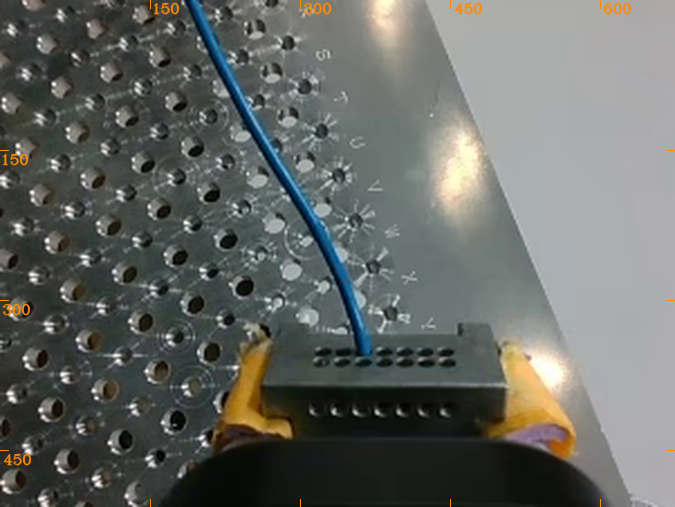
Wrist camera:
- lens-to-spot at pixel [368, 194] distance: 0.273 m
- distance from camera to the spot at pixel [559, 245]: 0.279 m
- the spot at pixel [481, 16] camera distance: 0.297 m
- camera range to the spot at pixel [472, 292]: 0.266 m
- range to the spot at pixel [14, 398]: 0.257 m
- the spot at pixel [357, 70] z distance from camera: 0.283 m
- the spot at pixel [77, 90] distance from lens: 0.279 m
